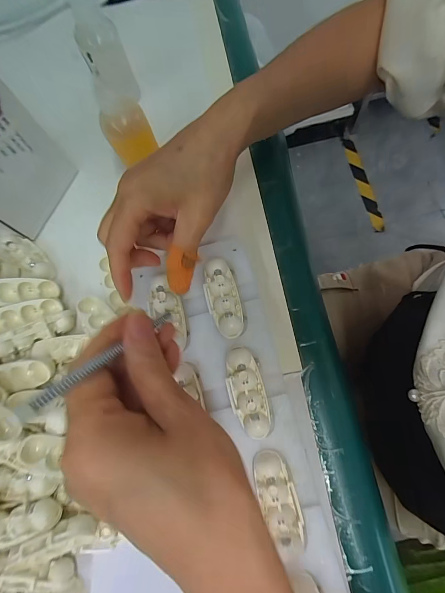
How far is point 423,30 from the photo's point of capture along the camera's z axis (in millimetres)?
227

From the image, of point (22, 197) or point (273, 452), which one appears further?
point (22, 197)

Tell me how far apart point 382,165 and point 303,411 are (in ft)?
4.086

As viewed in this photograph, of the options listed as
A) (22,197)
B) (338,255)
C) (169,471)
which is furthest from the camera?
(338,255)

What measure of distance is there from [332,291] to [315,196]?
2.624 feet

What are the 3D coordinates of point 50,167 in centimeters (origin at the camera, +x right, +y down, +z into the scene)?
(-16.1, -12.0, 29.3)

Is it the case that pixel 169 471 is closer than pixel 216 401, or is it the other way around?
pixel 169 471

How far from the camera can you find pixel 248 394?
22.1 centimetres

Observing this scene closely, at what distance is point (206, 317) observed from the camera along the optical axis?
24.8 centimetres

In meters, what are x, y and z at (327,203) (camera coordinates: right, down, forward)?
(0.379, -0.335, 1.131)

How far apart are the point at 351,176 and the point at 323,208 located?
0.202m

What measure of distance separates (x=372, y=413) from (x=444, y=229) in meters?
1.045

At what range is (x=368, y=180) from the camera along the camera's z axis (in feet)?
3.942

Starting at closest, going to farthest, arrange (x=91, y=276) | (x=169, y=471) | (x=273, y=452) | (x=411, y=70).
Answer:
(x=169, y=471) < (x=273, y=452) < (x=411, y=70) < (x=91, y=276)

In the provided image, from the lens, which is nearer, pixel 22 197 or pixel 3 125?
pixel 3 125

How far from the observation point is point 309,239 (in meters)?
1.099

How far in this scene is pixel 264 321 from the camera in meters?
0.248

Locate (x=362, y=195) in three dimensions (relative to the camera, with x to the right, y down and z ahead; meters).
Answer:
(0.524, -0.379, 1.173)

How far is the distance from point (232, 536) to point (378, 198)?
50.53 inches

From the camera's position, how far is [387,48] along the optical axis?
0.796 feet

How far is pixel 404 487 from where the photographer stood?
13.32 inches

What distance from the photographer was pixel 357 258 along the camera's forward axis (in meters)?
1.143

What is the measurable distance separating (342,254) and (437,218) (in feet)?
1.190
